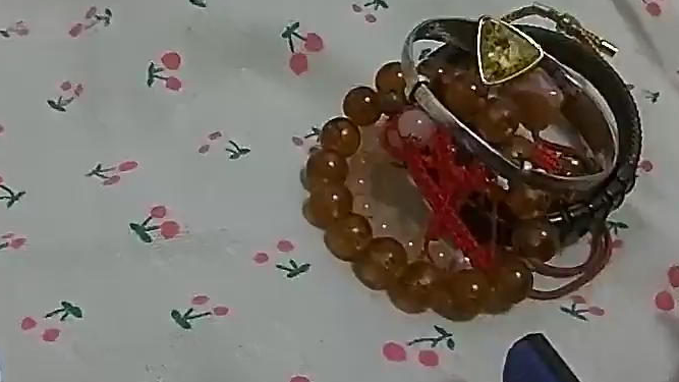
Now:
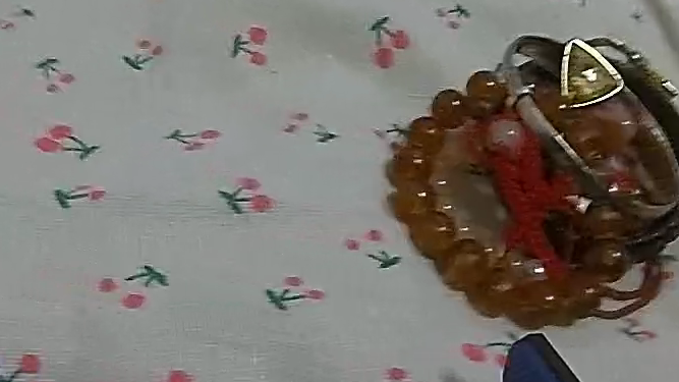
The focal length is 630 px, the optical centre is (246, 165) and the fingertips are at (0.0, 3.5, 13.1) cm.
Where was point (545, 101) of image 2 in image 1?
[454, 84]
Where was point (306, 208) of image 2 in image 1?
[216, 227]
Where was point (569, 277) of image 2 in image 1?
[497, 262]
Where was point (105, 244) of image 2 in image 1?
[28, 285]
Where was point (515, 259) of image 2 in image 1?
[439, 250]
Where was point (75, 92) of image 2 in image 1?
[4, 142]
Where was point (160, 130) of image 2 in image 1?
[81, 168]
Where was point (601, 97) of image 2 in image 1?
[520, 70]
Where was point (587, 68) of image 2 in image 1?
[502, 43]
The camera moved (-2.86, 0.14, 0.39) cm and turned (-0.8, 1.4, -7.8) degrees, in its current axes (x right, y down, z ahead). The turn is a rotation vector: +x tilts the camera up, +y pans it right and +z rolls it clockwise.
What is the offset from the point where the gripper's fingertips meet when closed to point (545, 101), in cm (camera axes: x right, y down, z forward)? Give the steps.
In image 1: (454, 84)
Lens distortion: too large to triangulate
Depth by eye ~ 16.4 cm
Right of the camera ~ 8.5 cm
Down from the camera ~ -1.8 cm
Offset = (right, down, depth) - fingertips = (8.5, -1.8, 16.4) - (0.0, 3.5, 13.1) = (8.5, -5.3, 3.3) cm
Between the fingers? no
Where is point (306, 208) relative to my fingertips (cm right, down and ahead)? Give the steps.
In image 1: (216, 227)
Lens distortion: small
Corrected for the turn = (216, 227) rotated by (0.8, -1.4, 7.8) degrees = (193, 213)
Disparity in x = 193 - 306 = -113 px
Pixels from centre = 193 - 246 = -53 px
Depth = (focal length * move right - pixels from centre * move ahead) / disparity = (630 * (-2.86) - (-53) * 0.39) / (-113) = (-1801.8 - (-20.67)) / (-113) = -1781.13 / (-113) = 15.8 cm
Right of the camera = (x - centre x) * depth / focal length = (306 - 246) * 15.8 / 630 = 1.5 cm
Down from the camera = (y - centre y) * depth / focal length = (208 - 165) * 15.8 / 630 = 1.1 cm
Offset = (right, down, depth) - fingertips = (1.5, 1.1, 15.8) - (0.0, 3.5, 13.1) = (1.5, -2.4, 2.7) cm
Between the fingers? no
